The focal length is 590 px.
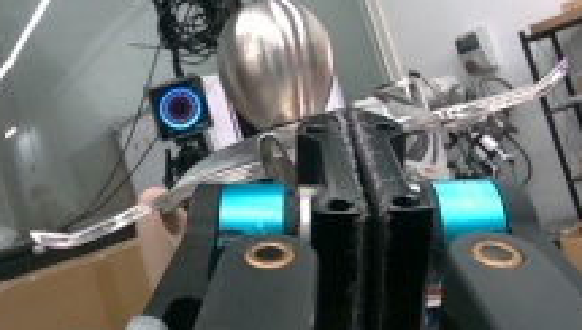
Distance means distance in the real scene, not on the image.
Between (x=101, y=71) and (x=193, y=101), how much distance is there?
1.799m

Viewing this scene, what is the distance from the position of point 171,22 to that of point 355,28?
243.7 centimetres

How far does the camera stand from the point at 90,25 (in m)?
2.982

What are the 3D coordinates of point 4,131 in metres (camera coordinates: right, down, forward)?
(-1.323, -0.158, 2.680)

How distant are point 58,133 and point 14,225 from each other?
18.64 inches

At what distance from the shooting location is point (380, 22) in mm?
3874

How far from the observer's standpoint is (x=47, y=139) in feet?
9.104

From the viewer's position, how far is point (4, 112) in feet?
8.839

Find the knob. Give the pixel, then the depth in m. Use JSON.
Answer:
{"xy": [277, 60], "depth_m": 0.154}

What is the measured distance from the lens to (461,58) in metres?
3.546

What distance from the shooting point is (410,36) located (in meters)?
3.793

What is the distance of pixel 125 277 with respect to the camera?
79.75 inches

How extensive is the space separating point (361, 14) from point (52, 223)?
7.439 feet

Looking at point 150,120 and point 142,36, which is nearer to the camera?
point 150,120

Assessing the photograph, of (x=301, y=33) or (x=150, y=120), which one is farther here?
(x=150, y=120)

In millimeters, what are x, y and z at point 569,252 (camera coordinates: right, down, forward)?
(1187, 373, 2528)

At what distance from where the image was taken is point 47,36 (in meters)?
2.861
